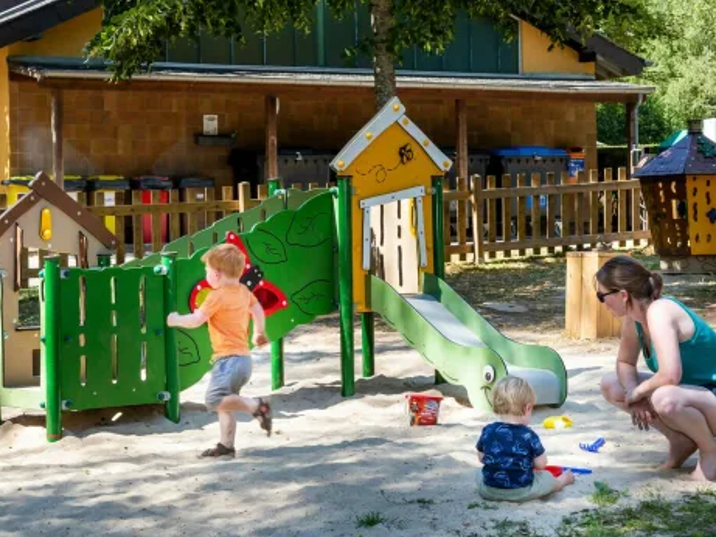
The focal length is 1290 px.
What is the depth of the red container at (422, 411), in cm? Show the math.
Endpoints: (405, 398), (443, 398)
Actual span ≈ 22.3 cm
Span in the image = 443 − 405 = 38 px
Depth = focal length × actual span / span in the image = 1290 × 22.3 / 38 = 757.0 cm
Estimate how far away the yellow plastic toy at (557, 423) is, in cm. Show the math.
Endpoints: (542, 423), (573, 421)
Actual span ≈ 17.9 cm
Span in the image = √((573 − 542)² + (423 − 421)²) = 31 px
Depth = focal length × actual span / span in the image = 1290 × 17.9 / 31 = 744.9 cm
